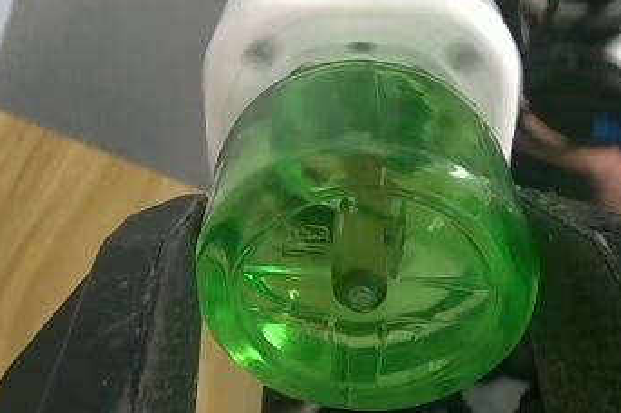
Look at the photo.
how wide is the small translucent green plastic bottle @ 366,263, more than 2 cm? True or false?
True
